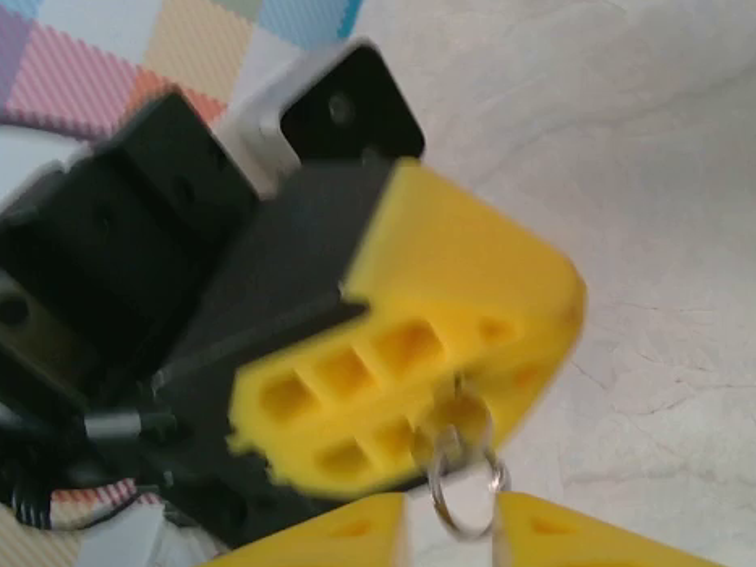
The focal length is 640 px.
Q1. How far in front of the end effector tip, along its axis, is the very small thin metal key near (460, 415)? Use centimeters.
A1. 2.4 centimeters

